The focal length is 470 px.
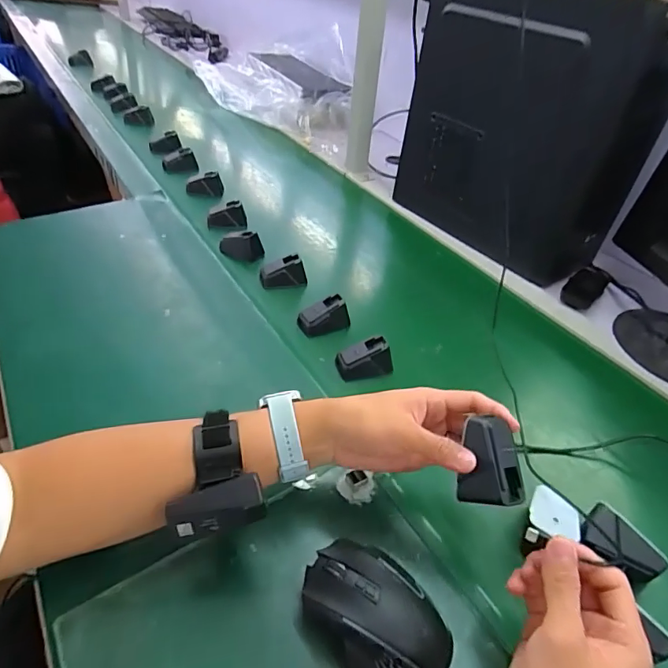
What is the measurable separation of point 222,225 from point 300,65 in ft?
3.054

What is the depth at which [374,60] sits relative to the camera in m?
1.120

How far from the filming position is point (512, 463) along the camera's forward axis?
0.349m

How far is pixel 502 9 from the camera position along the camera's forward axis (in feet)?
2.055

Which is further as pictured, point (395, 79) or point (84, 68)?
point (84, 68)

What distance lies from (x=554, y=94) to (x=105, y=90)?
1216 millimetres

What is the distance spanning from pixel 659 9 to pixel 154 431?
0.728 meters

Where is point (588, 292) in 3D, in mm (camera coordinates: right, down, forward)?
(412, -67, 733)

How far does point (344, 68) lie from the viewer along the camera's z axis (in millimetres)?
1447

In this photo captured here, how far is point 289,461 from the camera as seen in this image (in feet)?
1.289

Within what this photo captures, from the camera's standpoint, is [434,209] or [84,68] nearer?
[434,209]

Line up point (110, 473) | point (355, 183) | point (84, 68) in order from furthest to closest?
1. point (84, 68)
2. point (355, 183)
3. point (110, 473)

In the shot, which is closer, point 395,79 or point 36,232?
point 36,232

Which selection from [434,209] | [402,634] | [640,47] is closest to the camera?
[402,634]

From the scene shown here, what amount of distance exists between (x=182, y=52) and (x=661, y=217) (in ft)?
6.189

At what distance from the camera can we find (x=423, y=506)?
0.467 meters

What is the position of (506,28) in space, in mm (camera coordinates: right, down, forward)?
(243, -432, 637)

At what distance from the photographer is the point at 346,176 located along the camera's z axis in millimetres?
1071

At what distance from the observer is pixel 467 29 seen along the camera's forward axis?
2.324 feet

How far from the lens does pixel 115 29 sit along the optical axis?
2.253m

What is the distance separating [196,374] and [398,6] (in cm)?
118.0

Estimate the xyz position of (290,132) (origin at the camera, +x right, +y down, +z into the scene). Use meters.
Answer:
(-0.114, -0.528, 1.215)

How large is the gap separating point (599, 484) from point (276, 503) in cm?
34.5
